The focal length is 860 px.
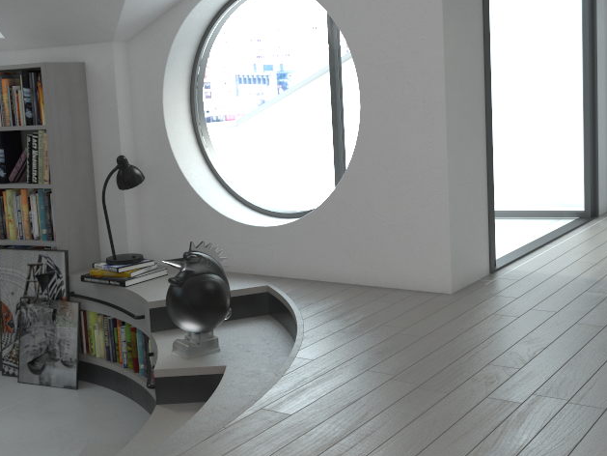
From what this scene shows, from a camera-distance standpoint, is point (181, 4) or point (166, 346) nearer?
point (166, 346)

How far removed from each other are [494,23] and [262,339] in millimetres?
25026

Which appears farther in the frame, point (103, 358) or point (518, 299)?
point (103, 358)

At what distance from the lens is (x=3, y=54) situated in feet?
19.3

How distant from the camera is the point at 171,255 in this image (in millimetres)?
5630

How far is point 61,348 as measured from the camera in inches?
216

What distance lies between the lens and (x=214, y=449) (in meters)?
2.72

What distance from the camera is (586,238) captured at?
5.85m

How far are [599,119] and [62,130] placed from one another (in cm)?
406

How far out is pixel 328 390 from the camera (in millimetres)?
3185

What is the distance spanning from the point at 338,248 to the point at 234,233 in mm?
752

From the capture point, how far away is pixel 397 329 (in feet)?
12.9

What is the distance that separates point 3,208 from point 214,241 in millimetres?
1524

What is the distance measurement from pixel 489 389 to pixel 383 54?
207 cm

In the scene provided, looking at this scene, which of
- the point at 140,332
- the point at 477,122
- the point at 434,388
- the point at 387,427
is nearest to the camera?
the point at 387,427

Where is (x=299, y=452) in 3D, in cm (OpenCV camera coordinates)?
(-1, 69, 266)

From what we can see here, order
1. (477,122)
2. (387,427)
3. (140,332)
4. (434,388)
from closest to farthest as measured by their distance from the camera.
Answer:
(387,427) → (434,388) → (477,122) → (140,332)

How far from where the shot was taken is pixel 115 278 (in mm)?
5142

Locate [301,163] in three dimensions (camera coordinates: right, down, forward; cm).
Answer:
(-6, -189, 2512)

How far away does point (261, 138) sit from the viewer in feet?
83.0

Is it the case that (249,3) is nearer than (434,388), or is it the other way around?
(434,388)

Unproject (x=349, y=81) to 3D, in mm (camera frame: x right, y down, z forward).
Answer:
(2251, -7110, 41333)

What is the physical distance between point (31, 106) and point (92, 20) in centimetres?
72
